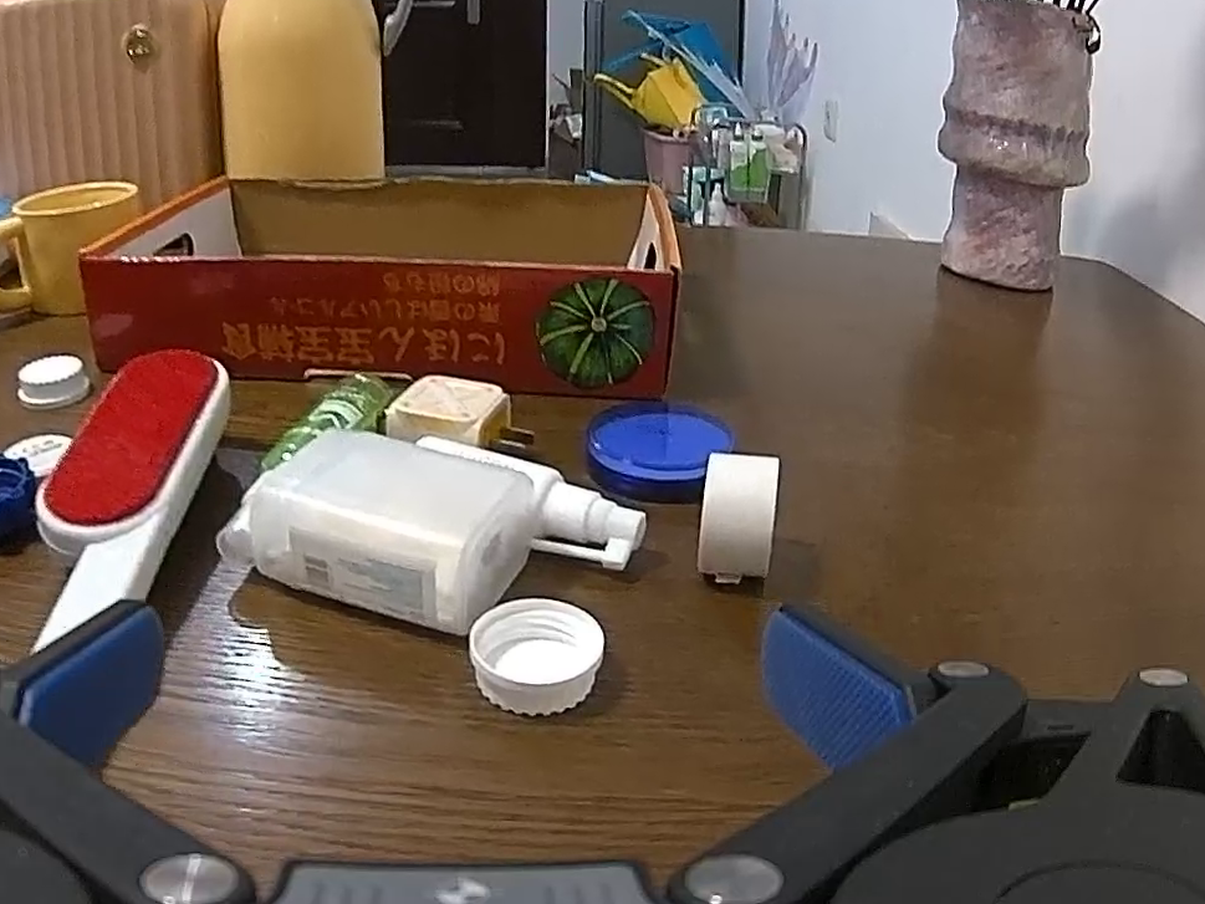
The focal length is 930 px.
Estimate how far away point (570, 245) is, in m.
0.673
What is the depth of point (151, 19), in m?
0.688
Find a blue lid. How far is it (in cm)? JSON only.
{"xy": [647, 450], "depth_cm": 39.4}
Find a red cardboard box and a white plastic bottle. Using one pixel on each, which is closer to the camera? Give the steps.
Red cardboard box: pixel (515, 282), depth ≈ 45.6 cm
White plastic bottle: pixel (377, 524), depth ≈ 30.0 cm
Compare the depths: 30.0 < 45.6
Closer: white plastic bottle
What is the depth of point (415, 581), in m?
0.293
